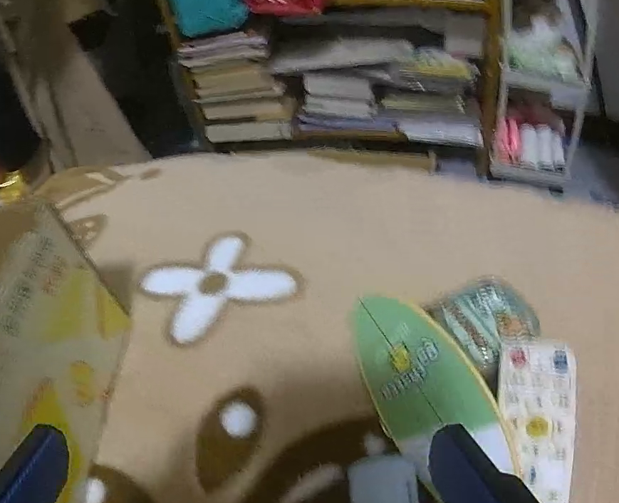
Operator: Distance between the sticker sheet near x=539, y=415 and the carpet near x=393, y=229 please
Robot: Roughly 16.6 centimetres
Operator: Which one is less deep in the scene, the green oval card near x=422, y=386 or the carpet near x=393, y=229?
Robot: The green oval card
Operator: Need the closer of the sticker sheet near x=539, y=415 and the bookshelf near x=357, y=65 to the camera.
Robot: The sticker sheet
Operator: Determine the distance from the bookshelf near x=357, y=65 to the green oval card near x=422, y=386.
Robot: Roughly 83.9 centimetres
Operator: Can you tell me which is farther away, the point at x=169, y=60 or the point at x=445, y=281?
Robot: The point at x=169, y=60
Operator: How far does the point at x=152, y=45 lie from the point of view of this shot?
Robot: Roughly 94.0 centimetres
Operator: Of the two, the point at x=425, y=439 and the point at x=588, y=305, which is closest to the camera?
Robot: The point at x=425, y=439
